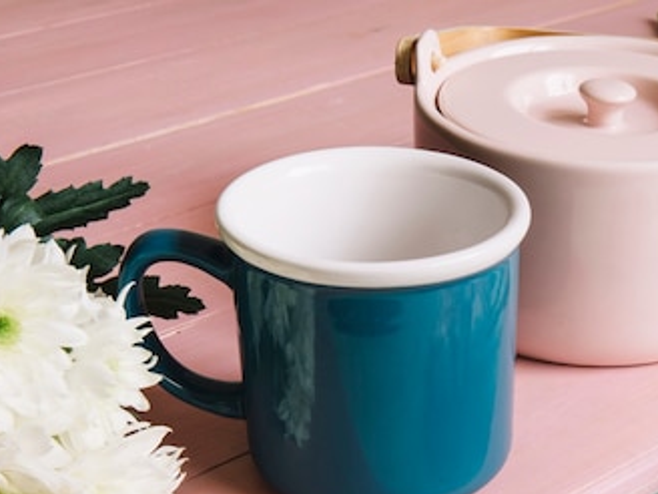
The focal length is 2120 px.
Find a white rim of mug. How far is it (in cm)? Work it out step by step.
Pixel: (382, 268)
Endpoints: (221, 235), (530, 219)
Apparent size = √((530 − 221)² + (235 − 219)²) = 309 px
True size ≈ 8.4 cm
Depth = focal length × true size / apparent size = 2120 × 8.4 / 309 = 57.6 cm
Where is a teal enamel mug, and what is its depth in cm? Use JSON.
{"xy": [362, 324], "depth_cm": 58.1}
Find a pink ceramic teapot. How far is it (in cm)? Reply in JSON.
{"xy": [630, 177], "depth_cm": 65.0}
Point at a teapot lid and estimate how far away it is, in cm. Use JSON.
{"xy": [600, 101], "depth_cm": 66.5}
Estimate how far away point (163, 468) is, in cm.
58.8
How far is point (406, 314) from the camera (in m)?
0.583
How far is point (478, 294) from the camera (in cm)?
59.4
